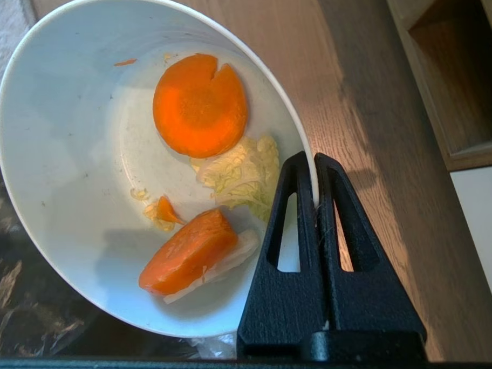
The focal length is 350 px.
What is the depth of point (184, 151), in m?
0.142
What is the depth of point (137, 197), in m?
0.162
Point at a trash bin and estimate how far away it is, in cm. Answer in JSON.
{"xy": [2, 288], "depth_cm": 20.7}
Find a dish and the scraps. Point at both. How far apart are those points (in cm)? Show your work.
Dish: pixel (61, 158), depth ≈ 14.1 cm
Scraps: pixel (200, 106), depth ≈ 13.8 cm
Difference in the image plane ≈ 6.2 cm
Depth difference = 14.1 - 13.8 = 0.3 cm
Distance = sqrt(difference in the image plane^2 + depth difference^2) = sqrt(6.2^2 + 0.3^2) = 6.2 cm
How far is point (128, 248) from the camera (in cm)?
15.2
